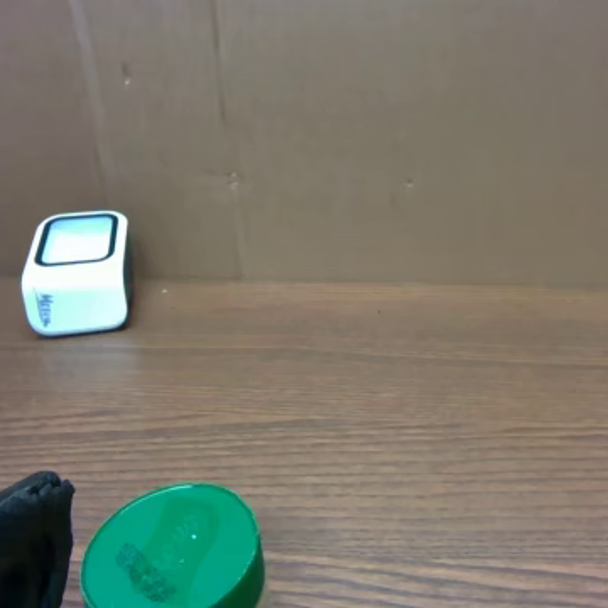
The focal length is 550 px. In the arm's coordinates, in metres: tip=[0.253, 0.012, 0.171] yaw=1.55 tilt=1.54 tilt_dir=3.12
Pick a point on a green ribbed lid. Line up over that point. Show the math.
Green ribbed lid: at (174, 551)
Spot straight below the gripper: below the picture
Gap right in the picture ≈ -0.070 m
Gap up in the picture ≈ 0.074 m
Picture right, in the arm's axes = (cos(yaw), sin(yaw)) = (cos(1.55), sin(1.55)) = (0.021, 1.000)
Picture up, in the arm's axes = (-sin(yaw), cos(yaw)) = (-1.000, 0.021)
Move = gap right × picture right + gap up × picture up = -0.070 × (0.021, 1.000) + 0.074 × (-1.000, 0.021) = (-0.075, -0.068) m
Target = tip + move = (0.253, 0.012) + (-0.075, -0.068) = (0.178, -0.056) m
Length of the move = √((-0.075)² + (-0.068)²) = 0.101 m
Lined up before the move (within 0.02 m)? 0.101 ≥ 0.02, so no
